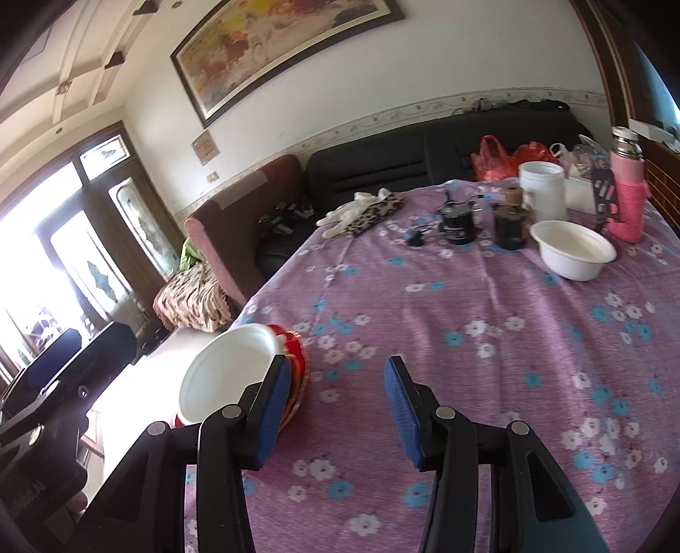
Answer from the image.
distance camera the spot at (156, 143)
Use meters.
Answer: around 2.120 m
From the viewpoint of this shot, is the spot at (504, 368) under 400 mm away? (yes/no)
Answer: yes
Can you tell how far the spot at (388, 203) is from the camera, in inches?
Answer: around 23.3 in
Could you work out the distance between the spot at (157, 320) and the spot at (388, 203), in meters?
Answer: around 2.959 m
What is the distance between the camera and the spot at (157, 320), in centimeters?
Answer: around 250.9 cm
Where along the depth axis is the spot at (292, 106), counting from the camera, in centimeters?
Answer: around 152.7 cm
